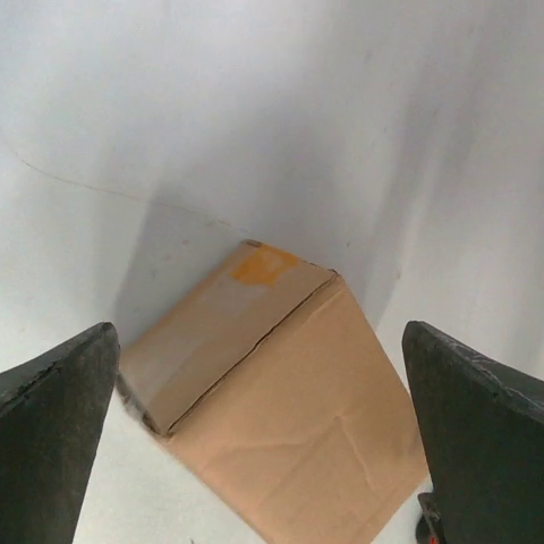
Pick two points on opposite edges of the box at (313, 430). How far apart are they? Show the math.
Actual span ≈ 19.0 cm
Edge pixels: (190, 293), (391, 516)
Span in pixels = √((391 − 190)² + (516 − 293)²) = 300 px
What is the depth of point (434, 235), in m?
0.420
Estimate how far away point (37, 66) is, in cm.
24.1
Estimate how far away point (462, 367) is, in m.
0.104
